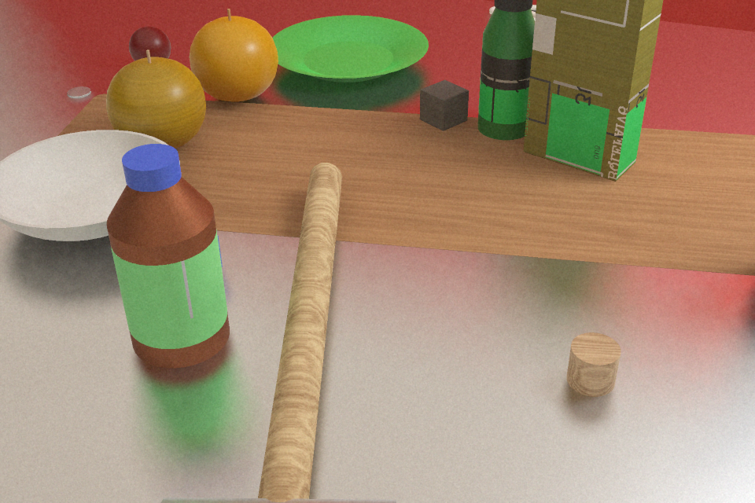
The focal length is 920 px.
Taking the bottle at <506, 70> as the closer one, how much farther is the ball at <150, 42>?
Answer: 5.5 inches.
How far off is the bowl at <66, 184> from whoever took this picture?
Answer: 27.9 inches.
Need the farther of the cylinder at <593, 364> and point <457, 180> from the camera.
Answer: Point <457, 180>.
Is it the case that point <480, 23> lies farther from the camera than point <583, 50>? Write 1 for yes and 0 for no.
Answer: 1
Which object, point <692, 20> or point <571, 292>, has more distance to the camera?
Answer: Point <692, 20>.
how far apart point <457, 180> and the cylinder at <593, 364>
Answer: 9.8 inches.
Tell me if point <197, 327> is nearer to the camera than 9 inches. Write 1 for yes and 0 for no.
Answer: 0
